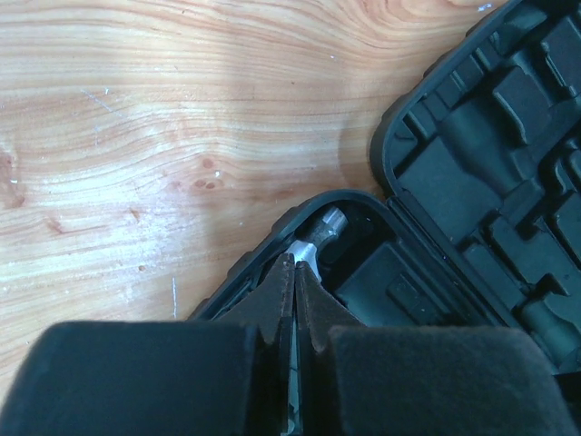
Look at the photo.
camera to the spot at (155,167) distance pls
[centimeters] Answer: 17 cm.
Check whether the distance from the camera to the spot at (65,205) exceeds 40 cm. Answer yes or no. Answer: No.
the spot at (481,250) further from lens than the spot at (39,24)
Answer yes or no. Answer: Yes.
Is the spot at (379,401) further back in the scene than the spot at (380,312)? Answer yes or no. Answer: No.
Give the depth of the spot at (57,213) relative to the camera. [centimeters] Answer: 17 cm.
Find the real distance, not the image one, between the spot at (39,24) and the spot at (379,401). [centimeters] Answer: 20 cm.
